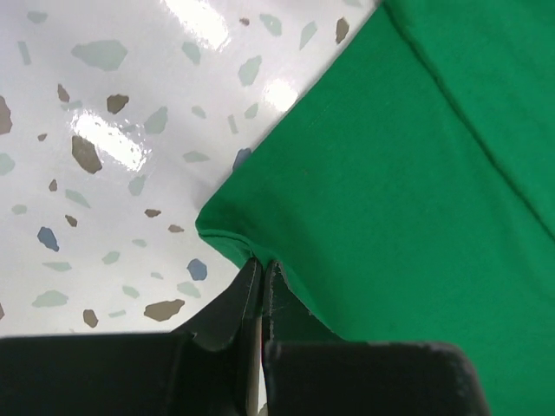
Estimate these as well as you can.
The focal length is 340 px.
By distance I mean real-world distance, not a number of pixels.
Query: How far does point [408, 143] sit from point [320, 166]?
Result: 5.8 cm.
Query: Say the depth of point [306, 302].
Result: 23.3 cm.
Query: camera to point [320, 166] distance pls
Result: 20.5 cm.
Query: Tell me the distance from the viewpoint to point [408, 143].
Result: 20.9 cm.
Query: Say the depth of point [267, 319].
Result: 8.3 cm.
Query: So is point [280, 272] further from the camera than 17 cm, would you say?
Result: No.
